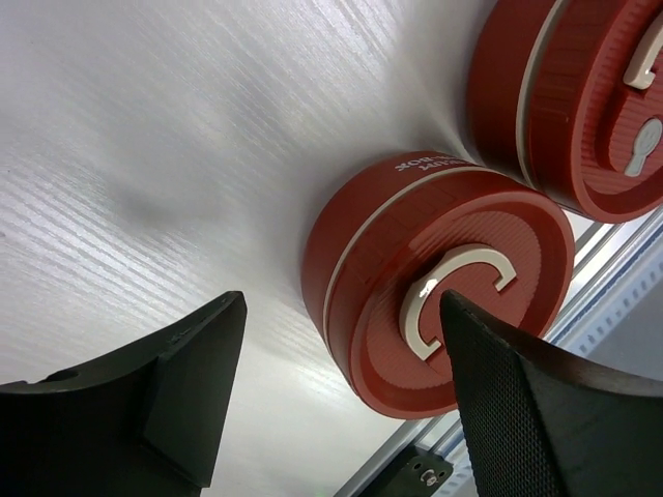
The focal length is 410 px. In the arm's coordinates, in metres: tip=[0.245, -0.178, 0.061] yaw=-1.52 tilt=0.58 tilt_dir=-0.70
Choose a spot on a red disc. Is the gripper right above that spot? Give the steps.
Red disc: at (427, 223)
Spot straight below the gripper: (335, 296)
Error right in the picture ≈ 0.030 m
Error up in the picture ≈ 0.028 m
Picture right, in the arm's axes = (cos(yaw), sin(yaw)) = (cos(-1.52), sin(-1.52)) = (0.051, -0.999)
Picture up, in the arm's axes = (-sin(yaw), cos(yaw)) = (0.999, 0.051)
Move = error right × picture right + error up × picture up = 0.030 × (0.051, -0.999) + 0.028 × (0.999, 0.051) = (0.030, -0.029) m
New position = tip + move = (0.245, -0.178) + (0.030, -0.029) = (0.275, -0.207) m
Length of the move = √(0.030² + (-0.029)²) = 0.042 m
Lined up (within 0.02 m)? 0.042 ≥ 0.02, so no
